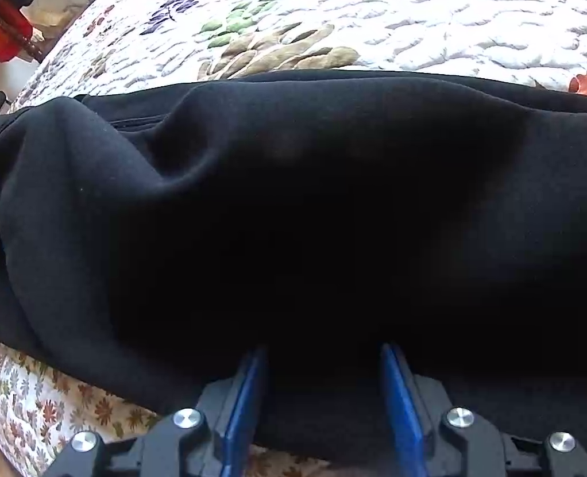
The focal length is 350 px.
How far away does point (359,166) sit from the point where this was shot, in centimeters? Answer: That's 10.0 centimeters.
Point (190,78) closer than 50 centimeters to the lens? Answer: Yes.
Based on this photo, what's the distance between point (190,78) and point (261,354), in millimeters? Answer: It's about 189 millimeters.
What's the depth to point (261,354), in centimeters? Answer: 10.6 centimeters from the camera.
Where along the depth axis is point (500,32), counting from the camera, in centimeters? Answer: Somewhere near 13.6 centimeters.
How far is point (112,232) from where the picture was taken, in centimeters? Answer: The depth is 13.1 centimeters.
